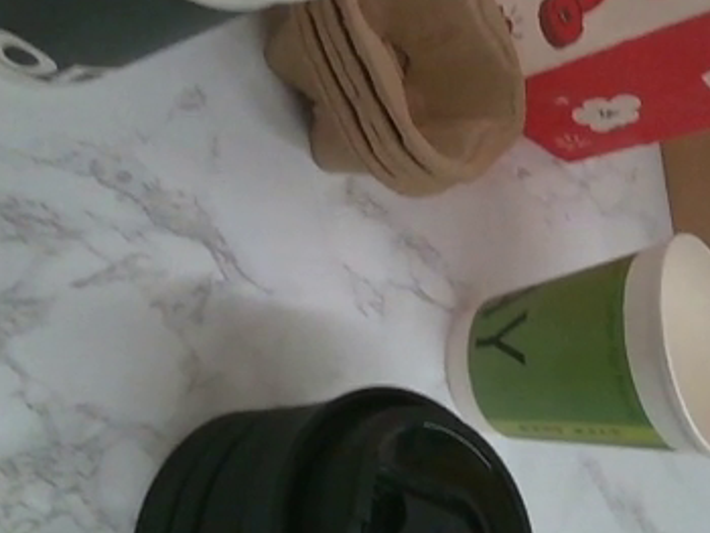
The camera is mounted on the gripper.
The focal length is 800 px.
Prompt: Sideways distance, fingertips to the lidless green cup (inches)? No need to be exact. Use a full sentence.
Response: The arm's lateral step to align the jaws with the lidless green cup is 4in to the right.

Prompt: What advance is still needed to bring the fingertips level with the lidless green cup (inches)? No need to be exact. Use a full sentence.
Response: The approach-axis offset between the TCP and the lidless green cup is 6in.

